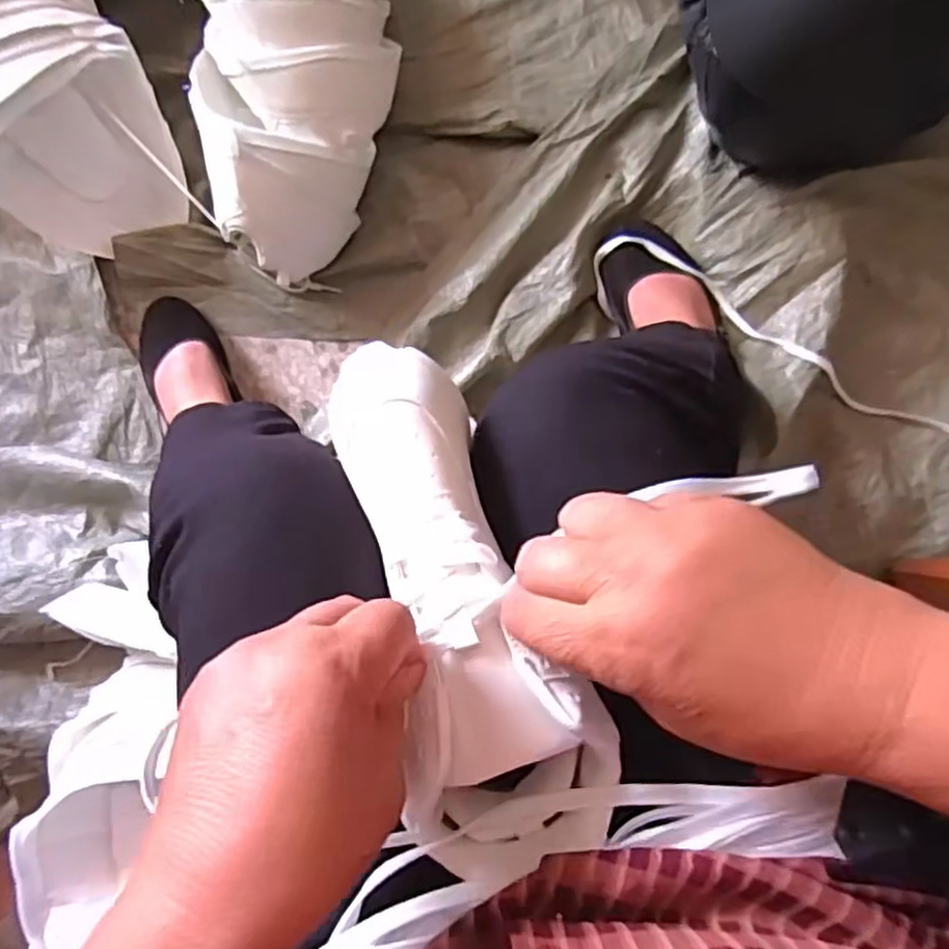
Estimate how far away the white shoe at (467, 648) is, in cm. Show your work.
Edge pixels: (376, 342), (478, 876)
Real size across the line of sight: about 24.2 cm
Size in the image = sqrt((478 - 376)^2 + (876 - 342)^2) = 544 px
Focal length: about 730 px
Distance = focal length * real size / size in the image = 730 * 24.2 / 544 = 32.5 cm
